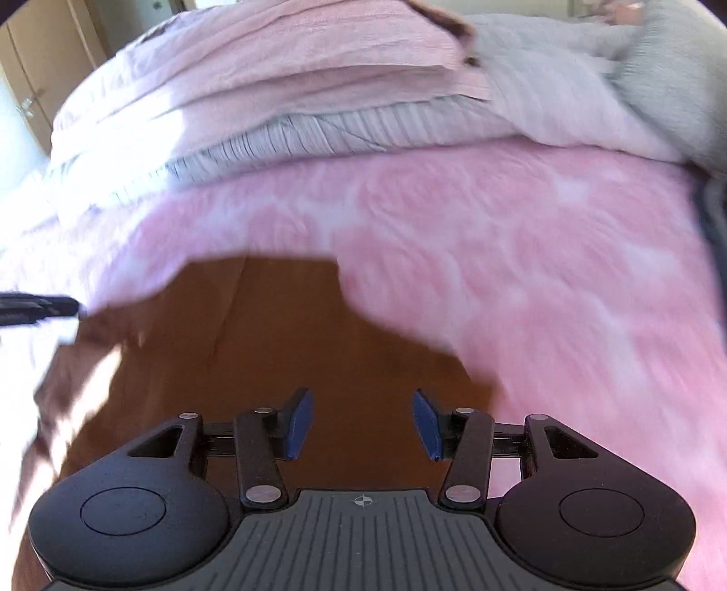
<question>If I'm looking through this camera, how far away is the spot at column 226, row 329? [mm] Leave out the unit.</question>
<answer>257</answer>
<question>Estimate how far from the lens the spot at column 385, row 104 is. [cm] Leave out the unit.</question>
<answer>30.4</answer>
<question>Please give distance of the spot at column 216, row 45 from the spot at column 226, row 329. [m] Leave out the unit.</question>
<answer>0.322</answer>
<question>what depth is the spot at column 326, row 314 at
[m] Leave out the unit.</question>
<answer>0.251</answer>
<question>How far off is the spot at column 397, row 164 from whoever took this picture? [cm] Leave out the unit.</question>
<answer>35.1</answer>
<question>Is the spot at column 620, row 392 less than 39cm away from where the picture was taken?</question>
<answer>Yes</answer>
